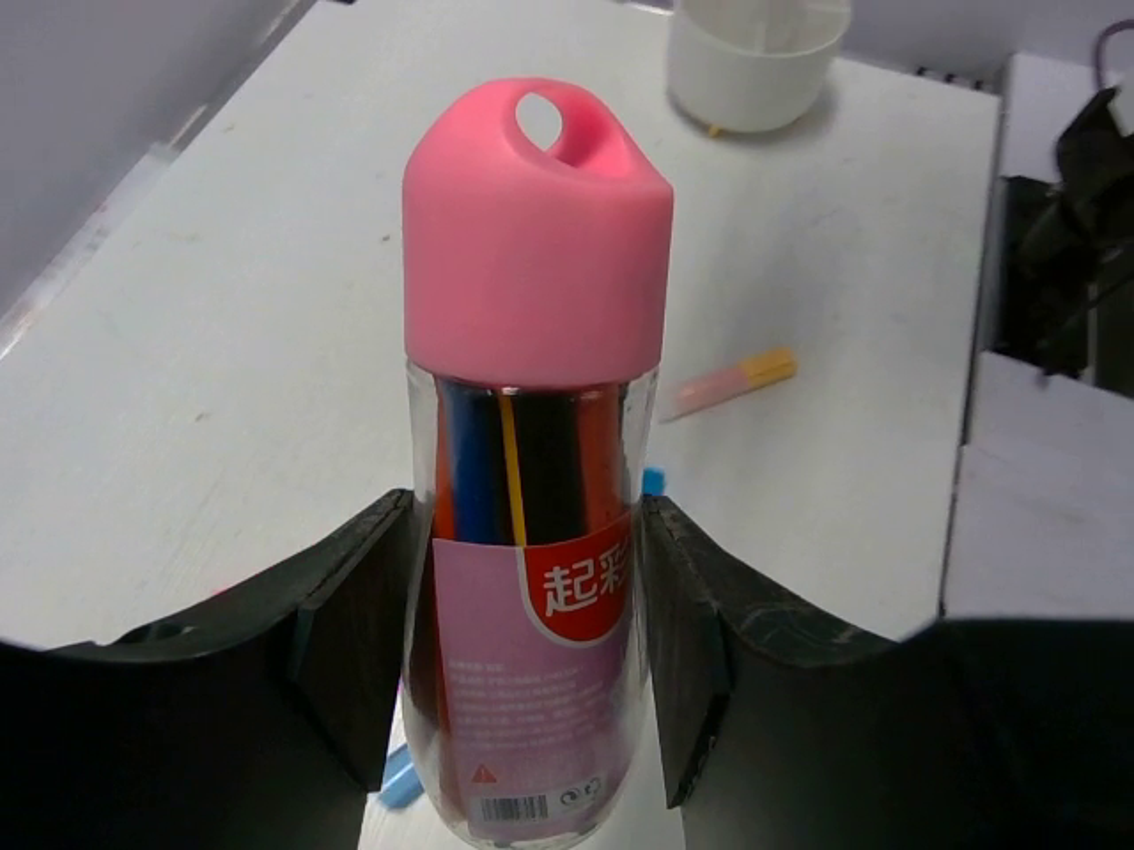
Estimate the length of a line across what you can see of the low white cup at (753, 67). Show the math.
Real size ≈ 14.1 cm
Edge pixels: (667, 67), (830, 67)
Size in the image = 830 − 667 = 163 px
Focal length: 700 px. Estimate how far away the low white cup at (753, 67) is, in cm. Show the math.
Depth = focal length × real size ÷ size in the image = 700 × 14.1 ÷ 163 = 60.6 cm
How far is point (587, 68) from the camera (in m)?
0.691
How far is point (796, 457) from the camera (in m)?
0.504
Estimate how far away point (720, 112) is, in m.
0.618
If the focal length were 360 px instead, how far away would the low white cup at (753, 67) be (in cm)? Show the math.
Depth = focal length × real size ÷ size in the image = 360 × 14.1 ÷ 163 = 31.1 cm
